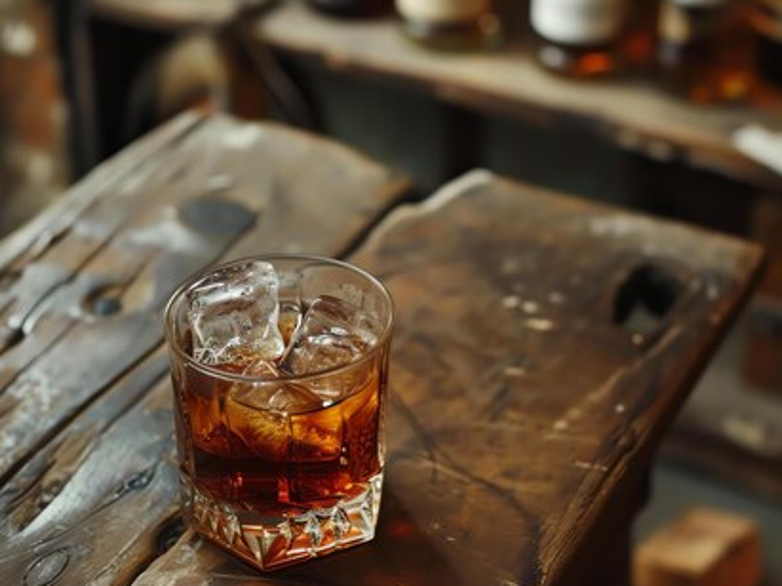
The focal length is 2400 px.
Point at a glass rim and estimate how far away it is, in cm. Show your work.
Location: (282, 377)
Edges: (164, 324), (394, 314)
Apparent size = √((394 - 164)² + (324 - 314)²) = 230 px
True size ≈ 9.1 cm
Distance from the camera = focal length × true size / apparent size = 2400 × 9.1 / 230 = 95.0 cm
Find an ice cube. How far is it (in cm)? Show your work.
Location: (284, 423)
Edges: (233, 402), (339, 444)
Apparent size = √((339 - 233)² + (444 - 402)²) = 114 px
True size ≈ 4.3 cm
Distance from the camera = focal length × true size / apparent size = 2400 × 4.3 / 114 = 90.5 cm
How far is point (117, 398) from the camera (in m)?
0.988
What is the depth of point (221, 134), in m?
1.177
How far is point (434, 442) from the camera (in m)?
0.970
